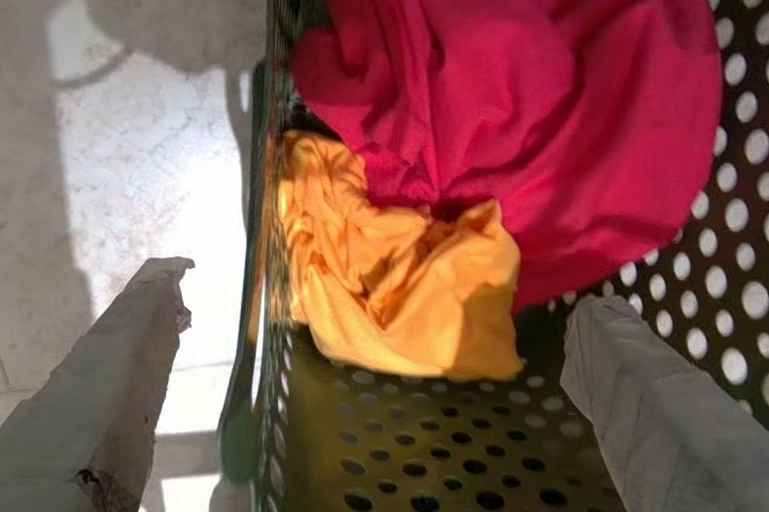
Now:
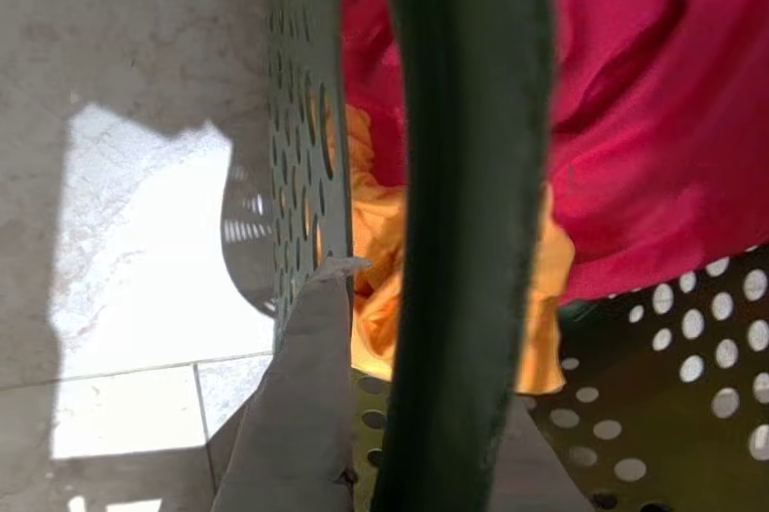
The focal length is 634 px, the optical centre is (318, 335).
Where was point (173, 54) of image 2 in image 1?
[224, 69]
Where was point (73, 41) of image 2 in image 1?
[130, 60]
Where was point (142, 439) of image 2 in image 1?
[195, 431]
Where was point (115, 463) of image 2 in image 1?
[170, 454]
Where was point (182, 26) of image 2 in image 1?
[232, 42]
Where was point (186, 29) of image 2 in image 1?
[235, 45]
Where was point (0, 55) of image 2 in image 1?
[63, 76]
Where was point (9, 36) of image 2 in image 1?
[71, 57]
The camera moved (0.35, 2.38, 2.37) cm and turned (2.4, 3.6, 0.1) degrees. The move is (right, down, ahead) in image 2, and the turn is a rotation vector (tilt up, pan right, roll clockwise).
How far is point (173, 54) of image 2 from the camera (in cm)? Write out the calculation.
Same point in image 1: (224, 69)
Lens distortion: small
Corrected for the turn = (224, 69) rotated by (-2.4, -3.6, -0.1) degrees = (184, 97)
Parallax in y = 97 − 54 = 43 px
Pixels from centre = 97 − 335 = -238 px
Depth = (focal length × move down − pixels from centre × move ahead) / parallax = (634 × 2.38 − (-238) × 2.37) / 43 = (1508.92 − (-564.06)) / 43 = 2072.98 / 43 = 48.2 cm
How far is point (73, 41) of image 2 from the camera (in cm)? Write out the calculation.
Same point in image 1: (130, 60)
Lens distortion: small
Corrected for the turn = (130, 60) rotated by (-2.4, -3.6, -0.1) degrees = (89, 86)
Parallax in y = 86 − 41 = 45 px
Pixels from centre = 86 − 335 = -249 px
Depth = (focal length × move down − pixels from centre × move ahead) / parallax = (634 × 2.38 − (-249) × 2.37) / 45 = (1508.92 − (-590.13)) / 45 = 2099.05 / 45 = 46.6 cm
